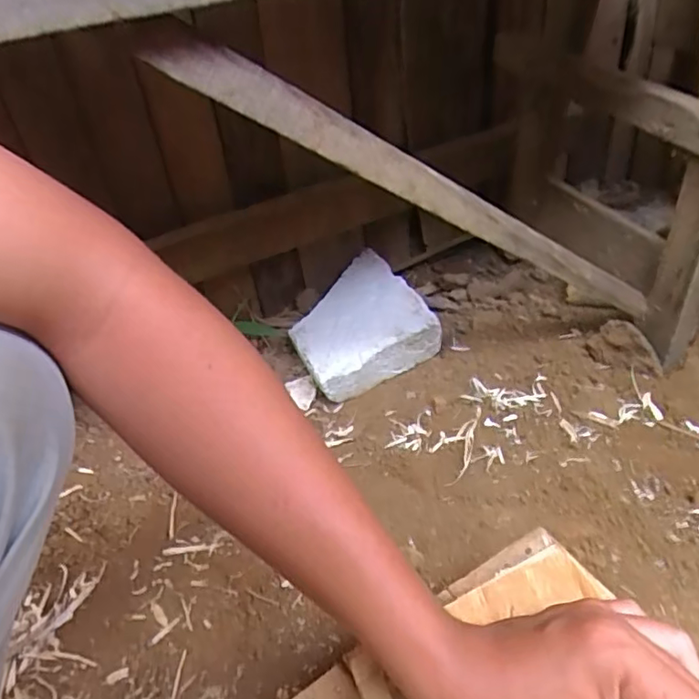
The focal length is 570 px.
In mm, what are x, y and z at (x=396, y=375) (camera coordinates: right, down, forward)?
(69, 38, 849)

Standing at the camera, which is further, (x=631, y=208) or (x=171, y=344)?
(x=631, y=208)

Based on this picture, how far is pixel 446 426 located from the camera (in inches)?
28.96

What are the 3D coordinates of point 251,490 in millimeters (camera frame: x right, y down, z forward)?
(-46, 66, 268)

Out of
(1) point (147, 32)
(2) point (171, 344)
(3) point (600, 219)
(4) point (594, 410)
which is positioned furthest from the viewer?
(3) point (600, 219)

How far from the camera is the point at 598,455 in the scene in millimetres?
680

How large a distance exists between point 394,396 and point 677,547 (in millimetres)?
390

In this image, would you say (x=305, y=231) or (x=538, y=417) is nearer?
(x=538, y=417)

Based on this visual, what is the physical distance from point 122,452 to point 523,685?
68.2 centimetres

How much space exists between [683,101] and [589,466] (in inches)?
16.34

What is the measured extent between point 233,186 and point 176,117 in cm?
14.6

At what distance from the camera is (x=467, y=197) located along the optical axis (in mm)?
527

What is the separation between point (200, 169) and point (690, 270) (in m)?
0.661

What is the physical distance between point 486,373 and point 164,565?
19.59 inches

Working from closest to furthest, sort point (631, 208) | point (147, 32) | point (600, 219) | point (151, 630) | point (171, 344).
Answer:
point (171, 344), point (147, 32), point (151, 630), point (600, 219), point (631, 208)

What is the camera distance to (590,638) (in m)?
0.253

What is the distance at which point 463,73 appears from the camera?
2.975 ft

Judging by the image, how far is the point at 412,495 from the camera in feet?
2.197

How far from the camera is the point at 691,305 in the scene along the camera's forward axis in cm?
73.5

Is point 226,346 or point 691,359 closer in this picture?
point 226,346

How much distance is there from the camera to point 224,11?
336 millimetres

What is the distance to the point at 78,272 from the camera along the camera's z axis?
0.240 m

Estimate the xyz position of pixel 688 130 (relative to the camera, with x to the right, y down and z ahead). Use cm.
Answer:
(37.6, -24.4, 63.7)
